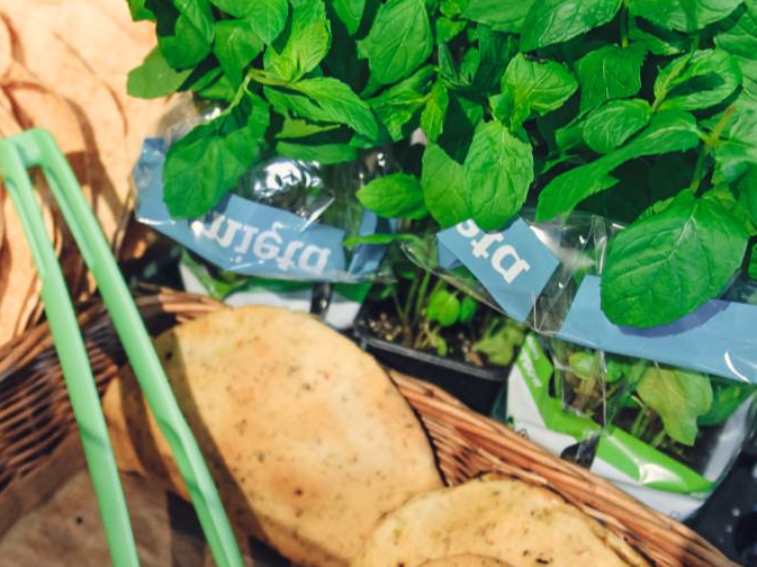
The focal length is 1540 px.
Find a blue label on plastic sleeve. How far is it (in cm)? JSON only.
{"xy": [251, 233], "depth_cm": 61.9}
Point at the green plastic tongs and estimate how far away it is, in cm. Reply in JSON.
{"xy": [93, 419], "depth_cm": 59.9}
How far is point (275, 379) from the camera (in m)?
0.623
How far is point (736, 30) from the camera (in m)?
0.503
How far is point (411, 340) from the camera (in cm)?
66.6
